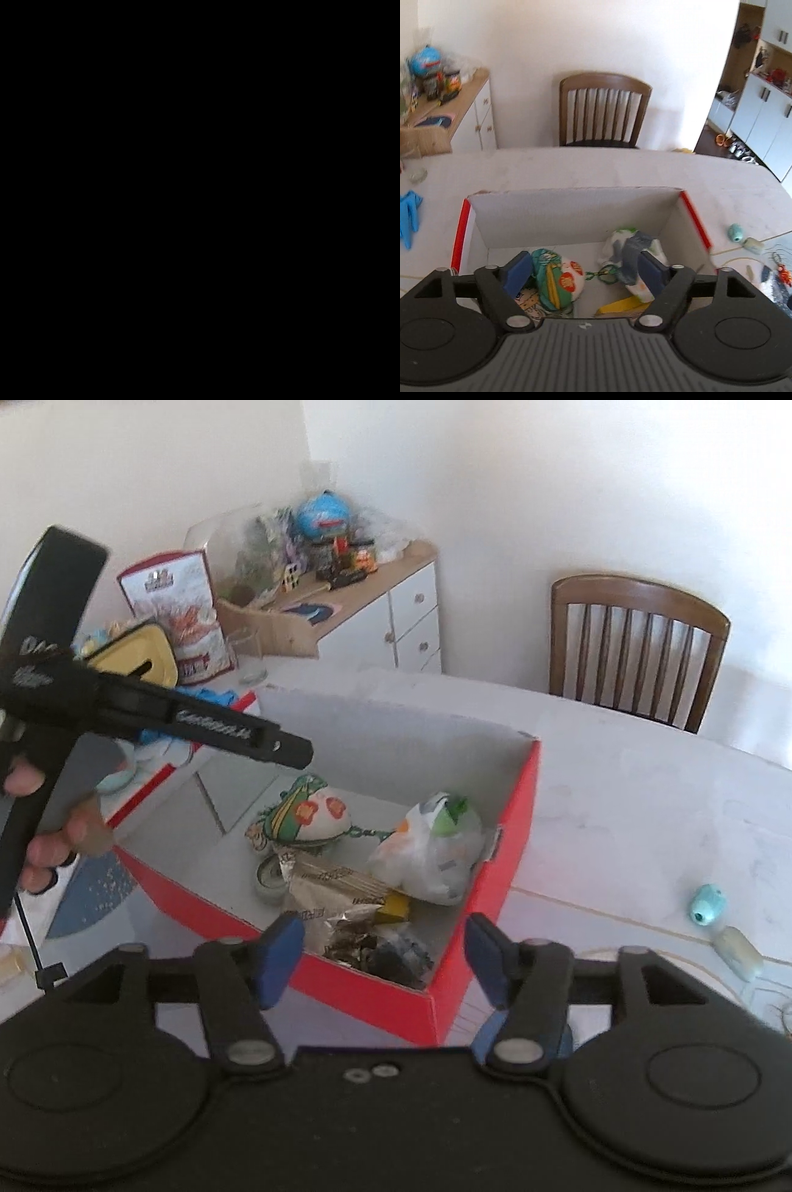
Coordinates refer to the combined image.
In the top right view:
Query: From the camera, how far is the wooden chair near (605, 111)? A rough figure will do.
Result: 111 cm
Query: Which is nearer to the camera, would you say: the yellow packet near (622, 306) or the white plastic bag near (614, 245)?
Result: the yellow packet
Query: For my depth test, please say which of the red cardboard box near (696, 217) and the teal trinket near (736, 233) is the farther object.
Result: the teal trinket
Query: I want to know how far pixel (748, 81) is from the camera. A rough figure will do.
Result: 192 cm
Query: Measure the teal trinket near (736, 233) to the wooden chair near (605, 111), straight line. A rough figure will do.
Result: 92 cm
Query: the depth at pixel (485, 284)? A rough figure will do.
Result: 8 cm
